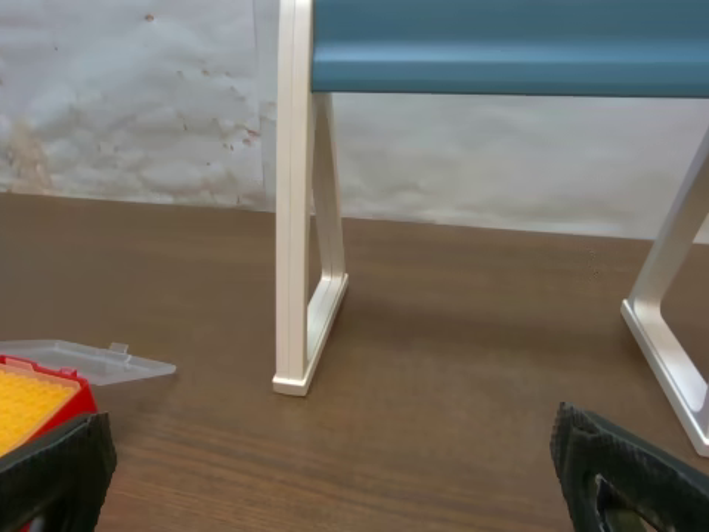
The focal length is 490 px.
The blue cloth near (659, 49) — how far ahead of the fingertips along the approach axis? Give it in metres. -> 0.219 m
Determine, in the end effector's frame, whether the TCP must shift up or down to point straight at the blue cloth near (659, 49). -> up
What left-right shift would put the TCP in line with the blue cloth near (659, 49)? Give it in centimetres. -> 17.4 cm to the right
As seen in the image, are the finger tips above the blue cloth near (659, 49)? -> no
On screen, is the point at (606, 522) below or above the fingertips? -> below
